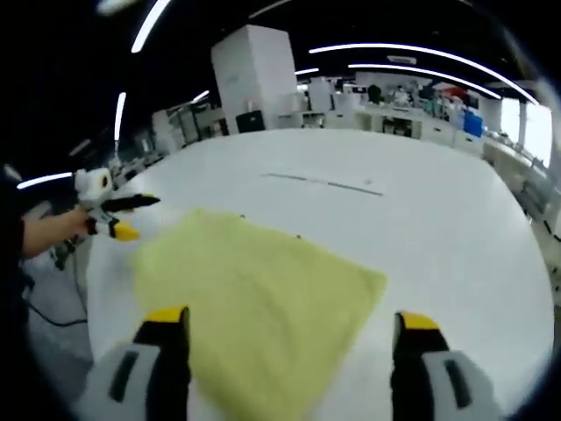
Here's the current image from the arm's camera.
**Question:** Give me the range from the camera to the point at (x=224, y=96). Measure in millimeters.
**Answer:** 2456

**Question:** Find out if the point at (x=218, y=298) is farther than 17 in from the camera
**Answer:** nope

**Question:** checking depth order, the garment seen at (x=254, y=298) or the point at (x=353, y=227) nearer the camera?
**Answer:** garment seen at (x=254, y=298)

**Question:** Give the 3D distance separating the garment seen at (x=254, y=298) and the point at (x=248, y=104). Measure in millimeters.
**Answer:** 2888

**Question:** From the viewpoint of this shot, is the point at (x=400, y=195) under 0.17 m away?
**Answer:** nope

